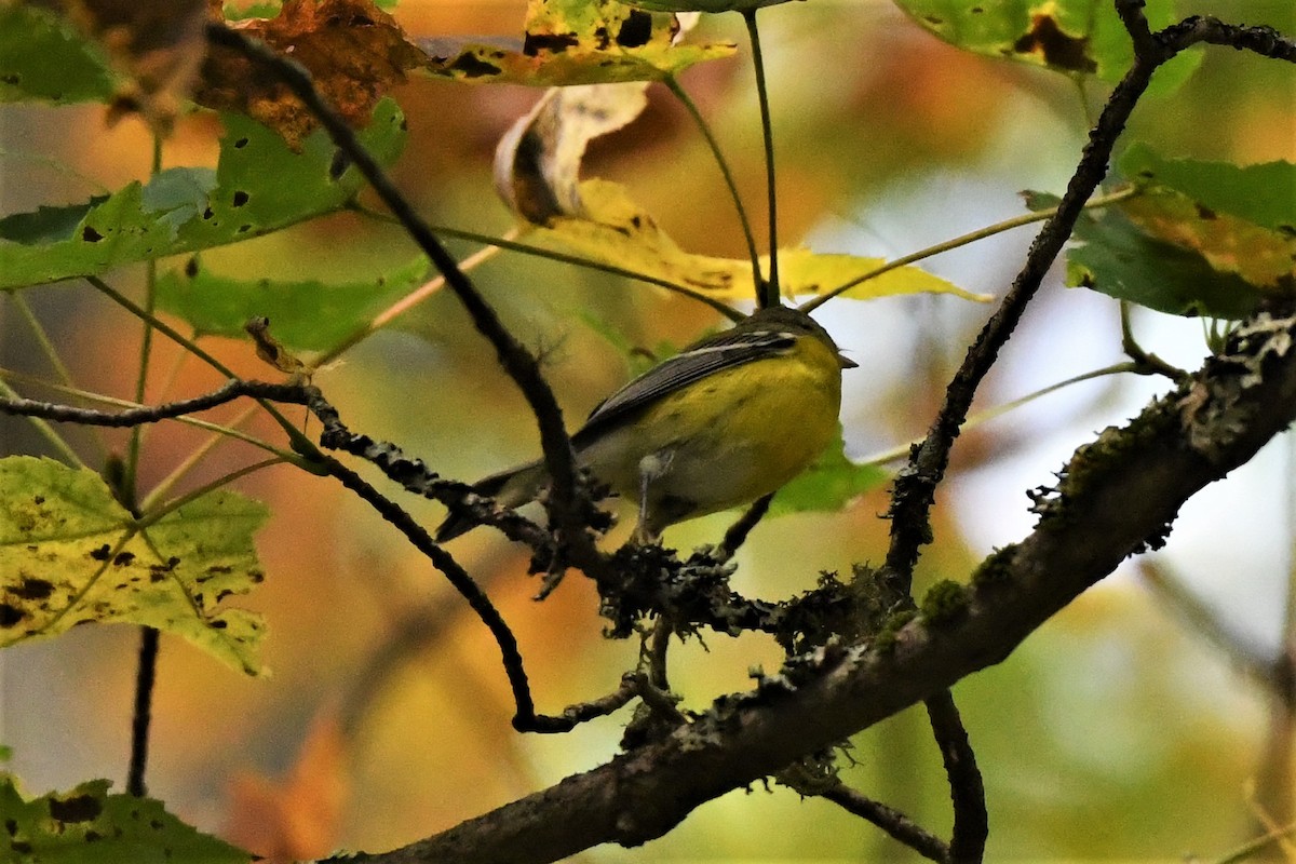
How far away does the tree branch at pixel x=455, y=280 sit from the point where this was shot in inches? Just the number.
15.3
